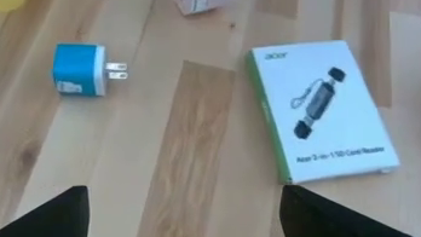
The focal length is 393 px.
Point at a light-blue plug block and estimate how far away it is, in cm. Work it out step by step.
Location: (80, 72)
Endpoints: (52, 70), (126, 70)
Apparent size = 126 - 52 = 74 px
Physical size ≈ 5.8 cm
Depth = focal length × physical size / apparent size = 393 × 5.8 / 74 = 30.8 cm
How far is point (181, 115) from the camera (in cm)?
31.9
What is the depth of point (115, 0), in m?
0.369
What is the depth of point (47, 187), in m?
0.288
